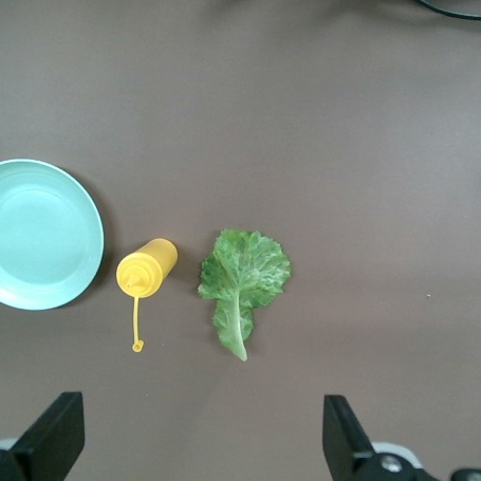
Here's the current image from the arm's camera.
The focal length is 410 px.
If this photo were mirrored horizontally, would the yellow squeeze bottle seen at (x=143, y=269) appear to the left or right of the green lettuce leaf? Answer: right
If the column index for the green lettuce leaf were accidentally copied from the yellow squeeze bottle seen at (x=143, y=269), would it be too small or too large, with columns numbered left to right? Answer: too small
